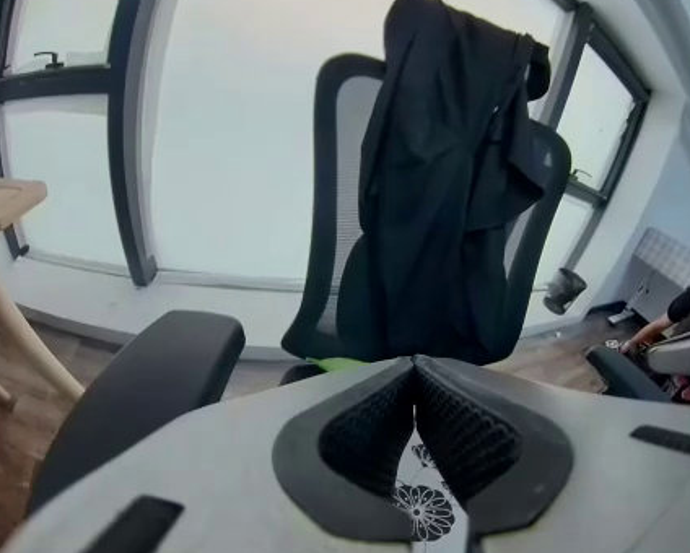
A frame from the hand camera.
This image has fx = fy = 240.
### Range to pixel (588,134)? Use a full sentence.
Pixel (588,134) sits 0.780 m from the camera.

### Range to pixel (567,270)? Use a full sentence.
Pixel (567,270) sits 1.206 m from the camera.

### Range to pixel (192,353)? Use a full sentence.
Pixel (192,353) sits 0.177 m from the camera.

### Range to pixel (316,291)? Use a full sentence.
Pixel (316,291) sits 0.400 m from the camera.

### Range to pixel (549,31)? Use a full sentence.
Pixel (549,31) sits 0.510 m from the camera.

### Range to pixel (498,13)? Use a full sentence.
Pixel (498,13) sits 0.501 m from the camera.

